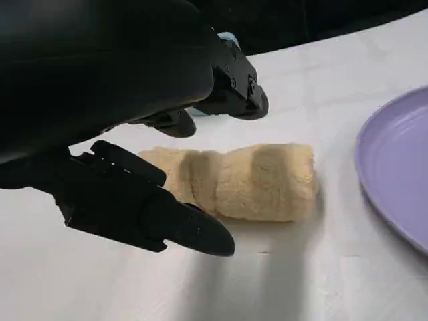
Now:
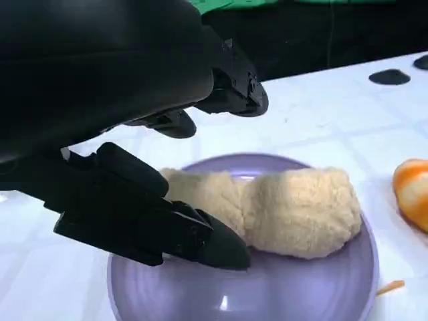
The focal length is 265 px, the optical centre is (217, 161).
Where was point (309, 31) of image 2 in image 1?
out of view
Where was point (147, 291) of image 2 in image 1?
[396, 215]
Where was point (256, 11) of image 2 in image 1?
out of view
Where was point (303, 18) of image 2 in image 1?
out of view
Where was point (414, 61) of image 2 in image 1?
out of view
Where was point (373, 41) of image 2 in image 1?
out of view
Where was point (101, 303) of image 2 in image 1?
[332, 221]
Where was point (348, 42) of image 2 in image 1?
out of view
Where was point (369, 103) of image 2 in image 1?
out of view
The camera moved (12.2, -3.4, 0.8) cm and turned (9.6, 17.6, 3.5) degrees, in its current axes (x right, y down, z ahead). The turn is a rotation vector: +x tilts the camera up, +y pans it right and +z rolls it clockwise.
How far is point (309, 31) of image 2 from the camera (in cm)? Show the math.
Match in image 1: out of view, so can't triangulate
Depth ≈ 72.1 cm
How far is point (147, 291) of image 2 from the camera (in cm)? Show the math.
Match in image 1: (396, 215)
Lens distortion: small
With the camera's turn undone = (396, 215) rotated by (-9.6, -17.6, -3.5) degrees = (304, 244)
Disparity in x = 304 − 147 = 157 px
Pixels from centre = 304 − 217 = 87 px
Depth = (focal length × move right − pixels from centre × move ahead) / disparity = (265 × 12.2 − 87 × 0.8) / 157 = (3233 − 69.6) / 157 = 3163.4 / 157 = 20.1 cm
